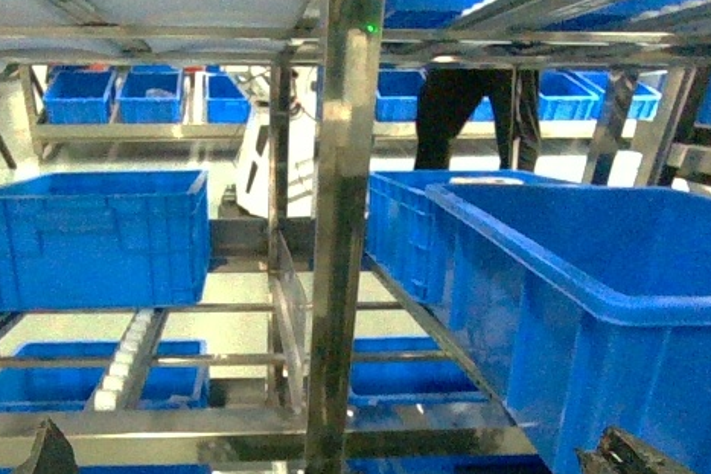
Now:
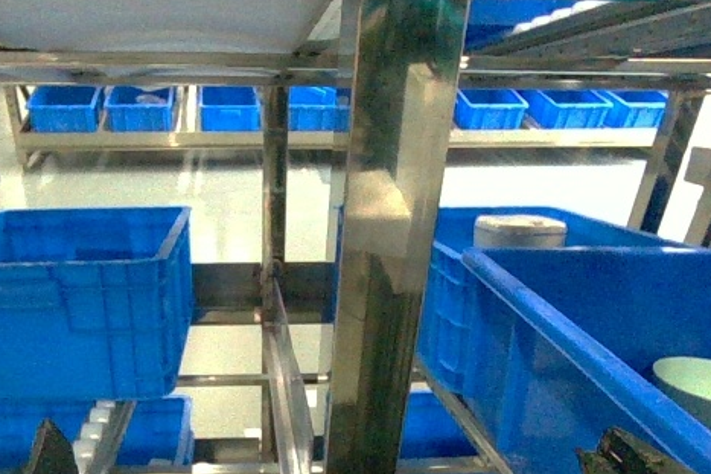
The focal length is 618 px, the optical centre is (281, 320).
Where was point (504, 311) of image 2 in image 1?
[453, 224]
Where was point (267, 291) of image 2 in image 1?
[272, 242]
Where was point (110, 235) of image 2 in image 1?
[139, 194]
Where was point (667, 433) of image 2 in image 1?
[531, 258]
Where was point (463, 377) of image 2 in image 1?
[428, 288]
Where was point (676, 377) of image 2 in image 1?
hidden
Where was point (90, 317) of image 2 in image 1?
[136, 240]
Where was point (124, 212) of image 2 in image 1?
[151, 175]
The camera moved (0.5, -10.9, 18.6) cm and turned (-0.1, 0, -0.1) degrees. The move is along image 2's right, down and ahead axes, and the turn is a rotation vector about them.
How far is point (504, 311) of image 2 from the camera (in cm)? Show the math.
In image 1: (453, 224)
Lens distortion: small
With the camera's turn undone = (453, 224) rotated by (0.1, 0, 0.1) degrees = (453, 223)
Shift in y = 223 - 311 = -88 px
Pixels from centre = 223 - 320 = -97 px
Depth = (focal length · move down - pixels from centre · move ahead) / shift = (618 · (-10.9) - (-97) · 18.6) / (-88) = (-6736.2 - (-1804.2)) / (-88) = -4932 / (-88) = 56.0 cm
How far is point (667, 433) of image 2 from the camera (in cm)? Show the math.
In image 1: (531, 258)
Lens distortion: small
With the camera's turn undone = (531, 258) rotated by (0.1, 0, 0.1) degrees = (531, 257)
Shift in y = 257 - 433 = -176 px
Pixels from centre = 257 - 320 = -63 px
Depth = (focal length · move down - pixels from centre · move ahead) / shift = (618 · (-10.9) - (-63) · 18.6) / (-176) = (-6736.2 - (-1171.8)) / (-176) = -5564.4 / (-176) = 31.6 cm
